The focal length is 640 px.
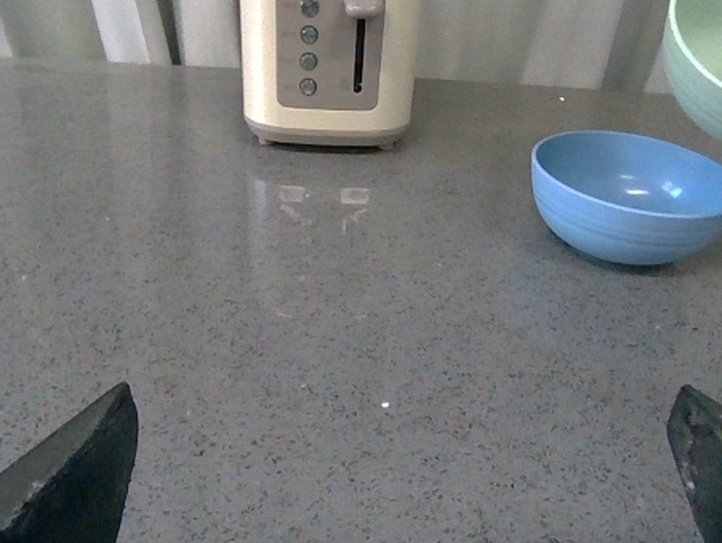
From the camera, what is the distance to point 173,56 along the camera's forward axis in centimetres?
81.1

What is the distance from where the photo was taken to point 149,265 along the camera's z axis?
39.9 centimetres

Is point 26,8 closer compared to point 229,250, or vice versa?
point 229,250

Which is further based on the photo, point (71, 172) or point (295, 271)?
point (71, 172)

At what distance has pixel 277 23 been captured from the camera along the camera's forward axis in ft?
1.63

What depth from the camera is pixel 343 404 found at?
30.6 centimetres

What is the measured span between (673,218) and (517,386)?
13.9cm

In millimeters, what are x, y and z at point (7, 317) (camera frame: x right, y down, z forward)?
(-196, 26, 345)

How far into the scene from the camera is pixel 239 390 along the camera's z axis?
310mm

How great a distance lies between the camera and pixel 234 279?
15.39 inches

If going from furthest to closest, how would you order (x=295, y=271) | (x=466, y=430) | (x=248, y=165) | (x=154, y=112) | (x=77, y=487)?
(x=154, y=112)
(x=248, y=165)
(x=295, y=271)
(x=466, y=430)
(x=77, y=487)

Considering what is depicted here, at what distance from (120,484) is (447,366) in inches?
10.09

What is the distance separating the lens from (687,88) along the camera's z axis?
0.36 meters

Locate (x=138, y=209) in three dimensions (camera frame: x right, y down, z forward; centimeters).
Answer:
(-16.4, -4.6, 46.4)

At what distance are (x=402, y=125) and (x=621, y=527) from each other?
38.7 centimetres

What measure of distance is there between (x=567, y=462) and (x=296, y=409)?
4.88 inches

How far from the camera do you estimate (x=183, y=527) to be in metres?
0.24

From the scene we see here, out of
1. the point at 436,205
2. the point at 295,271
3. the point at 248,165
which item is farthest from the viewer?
the point at 248,165

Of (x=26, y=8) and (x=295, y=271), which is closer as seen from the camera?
(x=295, y=271)

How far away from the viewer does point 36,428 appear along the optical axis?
0.916 ft

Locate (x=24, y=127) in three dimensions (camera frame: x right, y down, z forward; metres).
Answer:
(-0.318, -0.136, 0.590)

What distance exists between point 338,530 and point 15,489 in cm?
19.3

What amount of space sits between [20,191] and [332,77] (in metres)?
0.26
